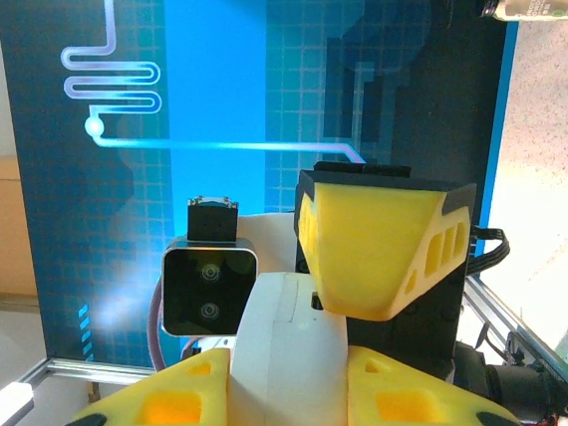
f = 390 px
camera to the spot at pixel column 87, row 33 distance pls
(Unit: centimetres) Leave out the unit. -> 75.4
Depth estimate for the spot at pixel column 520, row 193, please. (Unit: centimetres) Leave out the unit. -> 56.4
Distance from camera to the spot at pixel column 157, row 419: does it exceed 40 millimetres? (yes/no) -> Yes.
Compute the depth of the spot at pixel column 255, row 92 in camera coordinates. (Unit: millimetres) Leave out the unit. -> 740
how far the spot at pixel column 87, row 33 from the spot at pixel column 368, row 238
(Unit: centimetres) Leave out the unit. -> 85.3
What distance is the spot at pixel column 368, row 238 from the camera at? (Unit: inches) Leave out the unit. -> 3.3
